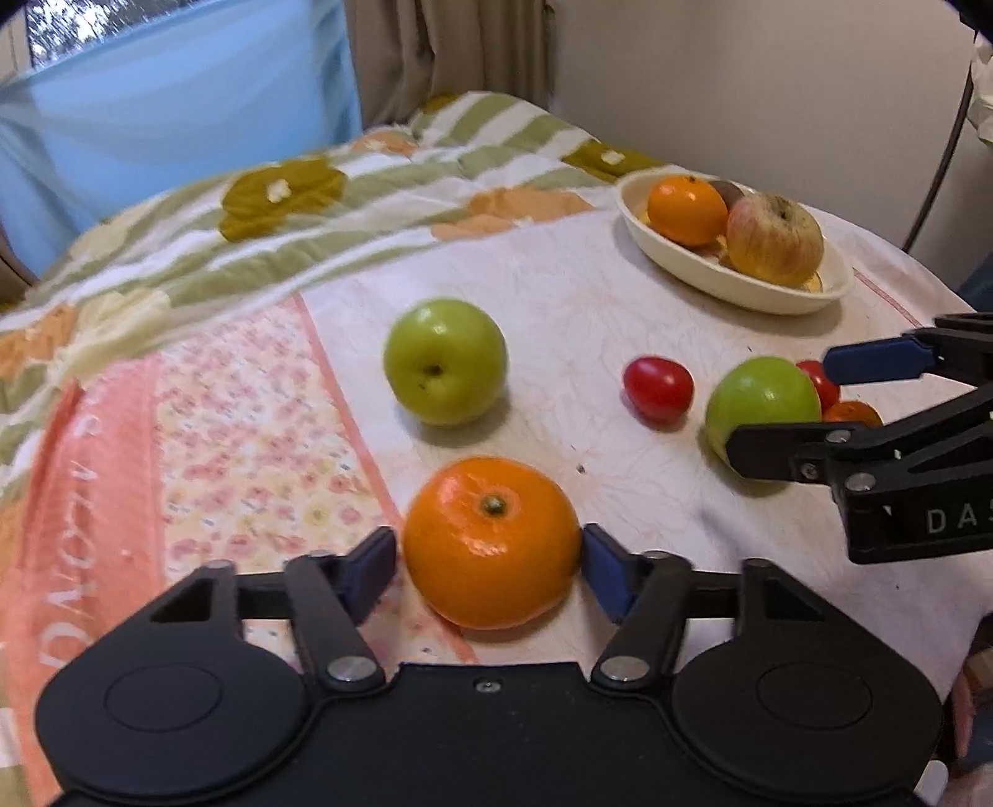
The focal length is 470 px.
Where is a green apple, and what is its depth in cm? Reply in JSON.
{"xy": [446, 351], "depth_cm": 17.8}
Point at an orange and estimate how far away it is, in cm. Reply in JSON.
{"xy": [491, 533], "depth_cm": 13.1}
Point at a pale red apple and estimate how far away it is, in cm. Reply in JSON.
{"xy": [774, 239], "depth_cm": 23.4}
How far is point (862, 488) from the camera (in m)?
0.081
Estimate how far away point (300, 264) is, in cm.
63.0
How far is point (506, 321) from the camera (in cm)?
25.6
